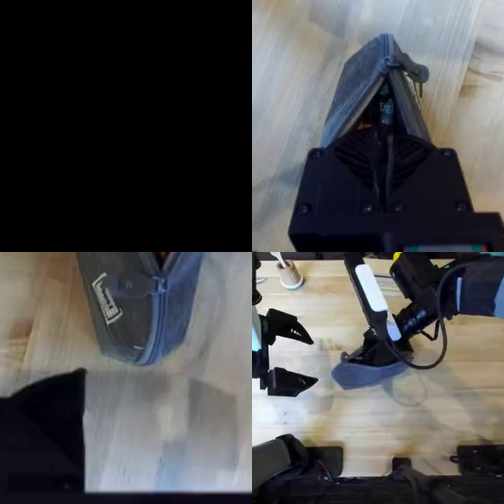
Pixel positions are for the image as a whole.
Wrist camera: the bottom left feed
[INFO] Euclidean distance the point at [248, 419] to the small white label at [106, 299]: 165 millimetres
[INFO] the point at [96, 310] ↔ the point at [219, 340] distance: 117 millimetres
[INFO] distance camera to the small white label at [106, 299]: 297 millimetres
